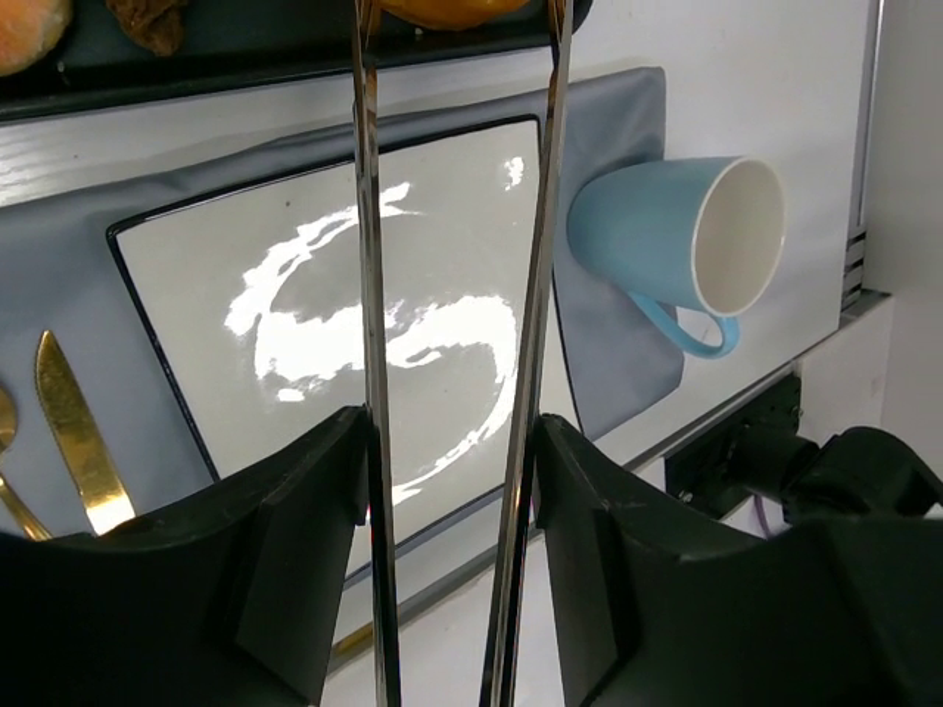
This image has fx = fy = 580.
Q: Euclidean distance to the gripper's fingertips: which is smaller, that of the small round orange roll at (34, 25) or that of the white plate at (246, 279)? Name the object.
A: white plate
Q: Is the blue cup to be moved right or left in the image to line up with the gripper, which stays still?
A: left
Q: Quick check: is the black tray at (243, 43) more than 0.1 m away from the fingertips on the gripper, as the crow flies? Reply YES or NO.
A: YES
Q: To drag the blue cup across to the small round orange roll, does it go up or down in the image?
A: up
